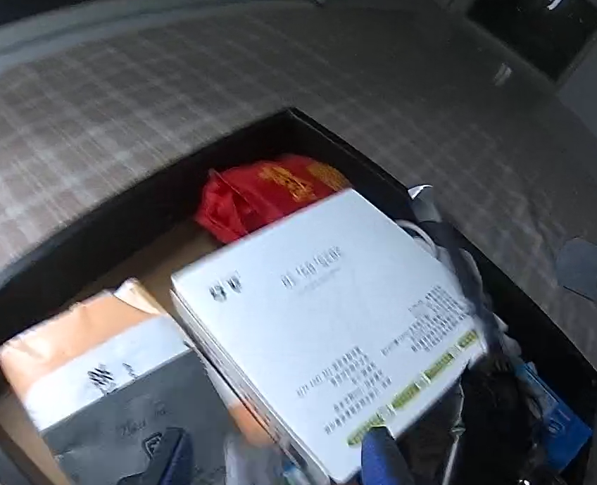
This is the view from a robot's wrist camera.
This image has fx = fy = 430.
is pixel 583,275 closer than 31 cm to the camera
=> yes
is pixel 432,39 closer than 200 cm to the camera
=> yes
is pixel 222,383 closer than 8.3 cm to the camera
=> no
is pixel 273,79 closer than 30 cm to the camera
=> no
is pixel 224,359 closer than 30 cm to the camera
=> yes
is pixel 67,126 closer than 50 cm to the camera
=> yes
